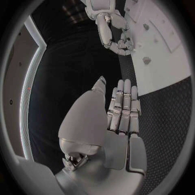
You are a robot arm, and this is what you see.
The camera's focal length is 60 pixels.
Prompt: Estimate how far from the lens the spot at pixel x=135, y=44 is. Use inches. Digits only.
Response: 5.8

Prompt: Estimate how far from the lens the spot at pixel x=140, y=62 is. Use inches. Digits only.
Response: 5.5

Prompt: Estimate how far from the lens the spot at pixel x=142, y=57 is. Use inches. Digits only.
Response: 5.1

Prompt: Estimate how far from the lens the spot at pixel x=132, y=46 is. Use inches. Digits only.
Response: 6.4

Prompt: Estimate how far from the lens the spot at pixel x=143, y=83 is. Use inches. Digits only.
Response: 5.7

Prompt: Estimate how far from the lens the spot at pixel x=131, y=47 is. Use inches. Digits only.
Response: 6.5

